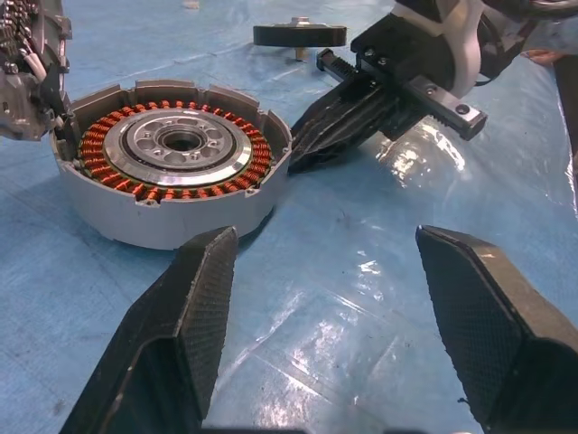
1. The spot at pixel (x=416, y=141) and the spot at pixel (x=438, y=398): distance?
(A) 11.8 cm
(B) 17.3 cm
(B)
2. Any idea how far the spot at pixel (x=279, y=97) is from the spot at pixel (x=544, y=277)?
(A) 19.2 cm
(B) 41.2 cm
(A)
3. Is the spot at pixel (x=542, y=391) more than 8 cm from where the picture was taken?
(A) Yes
(B) No
(B)
4. From the viewpoint of this shot, is the spot at pixel (x=279, y=97) under 10 cm away?
(A) No
(B) Yes
(A)
5. Is the spot at pixel (x=438, y=398) in front of the spot at pixel (x=192, y=104), as seen from the camera?
(A) No
(B) Yes
(B)
6. Checking: how far is the spot at pixel (x=544, y=277) from my camera right now?
(A) 30.8 cm
(B) 16.5 cm
(C) 8.8 cm
(B)
7. Please report the distance between the lens and the spot at pixel (x=151, y=154).
(A) 23.7 cm
(B) 13.9 cm
(B)
